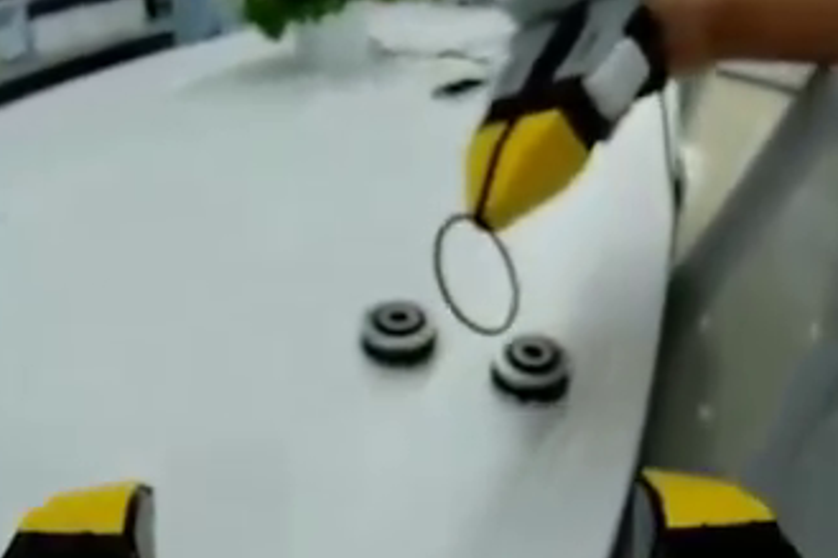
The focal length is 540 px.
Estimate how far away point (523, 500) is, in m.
0.212
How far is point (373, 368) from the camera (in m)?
0.289
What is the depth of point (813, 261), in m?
0.221
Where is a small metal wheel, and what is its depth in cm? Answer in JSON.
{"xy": [401, 337], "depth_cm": 28.6}
